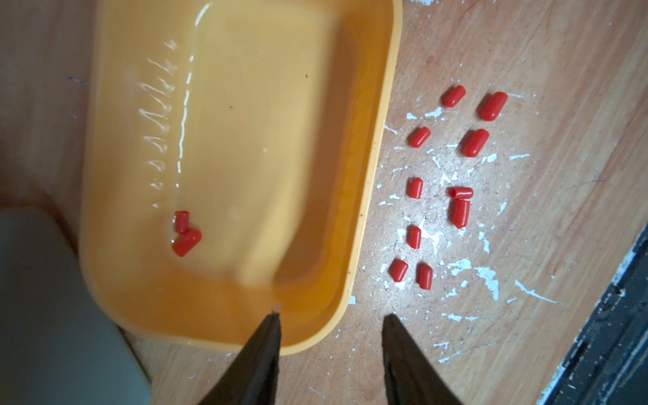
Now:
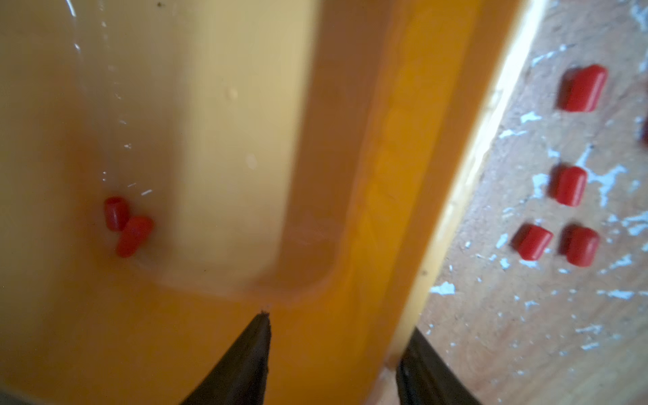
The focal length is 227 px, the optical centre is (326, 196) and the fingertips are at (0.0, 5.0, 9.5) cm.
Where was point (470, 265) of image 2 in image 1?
[365, 283]
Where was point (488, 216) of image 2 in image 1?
[375, 250]
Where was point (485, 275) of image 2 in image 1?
[374, 292]
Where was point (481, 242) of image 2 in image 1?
[371, 267]
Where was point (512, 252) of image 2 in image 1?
[390, 277]
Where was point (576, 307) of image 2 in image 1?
[431, 325]
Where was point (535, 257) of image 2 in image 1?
[399, 279]
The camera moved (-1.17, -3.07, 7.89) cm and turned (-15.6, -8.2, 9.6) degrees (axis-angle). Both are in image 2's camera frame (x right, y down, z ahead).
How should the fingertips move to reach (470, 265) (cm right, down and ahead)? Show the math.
In image 1: (365, 283)
Lens distortion: small
With the camera's turn undone = (365, 283) rotated by (15.6, 8.2, -9.6) degrees = (405, 209)
Shift in x = 405 - 470 = -65 px
Pixels from centre = 405 - 326 = 79 px
Depth = (focal length * move right - pixels from centre * move ahead) / shift = (227 * (-1.17) - 79 * 7.89) / (-65) = (-265.59 - 623.31) / (-65) = -888.9 / (-65) = 13.7 cm
Right of the camera ~ 8.7 cm
Down from the camera ~ 3.9 cm
Offset = (right, down, depth) - fingertips = (8.7, 3.9, 13.7) - (0.0, 5.0, 9.5) = (8.7, -1.1, 4.2) cm
Between the fingers? no
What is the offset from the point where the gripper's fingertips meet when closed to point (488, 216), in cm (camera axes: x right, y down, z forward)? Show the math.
In image 1: (375, 250)
Lens distortion: small
With the camera's turn undone = (375, 250) rotated by (15.6, 8.2, -9.6) degrees = (412, 177)
Shift in x = 412 - 488 = -76 px
Pixels from centre = 412 - 326 = 86 px
Depth = (focal length * move right - pixels from centre * move ahead) / shift = (227 * (-1.17) - 86 * 7.89) / (-76) = (-265.59 - 678.54) / (-76) = -944.13 / (-76) = 12.4 cm
Right of the camera = (x - centre x) * depth / focal length = (488 - 326) * 12.4 / 227 = 8.8 cm
Down from the camera = (y - centre y) * depth / focal length = (216 - 196) * 12.4 / 227 = 1.1 cm
Offset = (right, down, depth) - fingertips = (8.8, 1.1, 12.4) - (0.0, 5.0, 9.5) = (8.8, -3.9, 2.9) cm
Between the fingers? no
